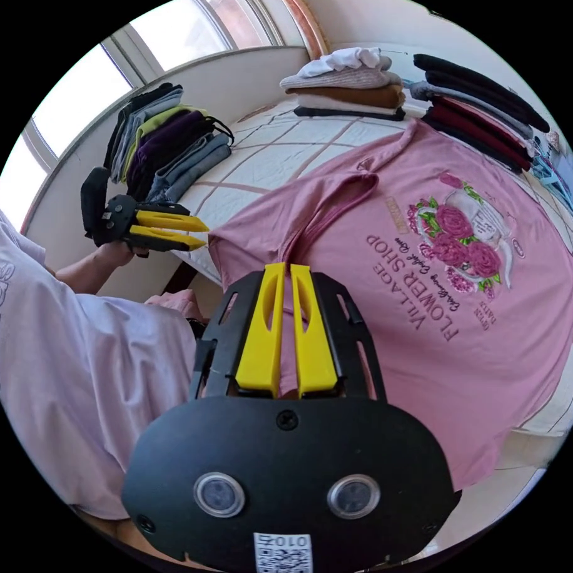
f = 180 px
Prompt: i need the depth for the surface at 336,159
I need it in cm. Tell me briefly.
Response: Depth: 25.6 cm.

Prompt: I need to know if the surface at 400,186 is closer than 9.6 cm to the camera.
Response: nope

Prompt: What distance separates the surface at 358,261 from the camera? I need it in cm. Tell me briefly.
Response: 18.8 cm, roughly.

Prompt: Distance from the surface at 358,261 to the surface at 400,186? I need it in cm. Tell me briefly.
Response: Close to 14.6 cm.

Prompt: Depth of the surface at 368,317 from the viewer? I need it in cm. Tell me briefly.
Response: Its depth is about 17.2 cm.

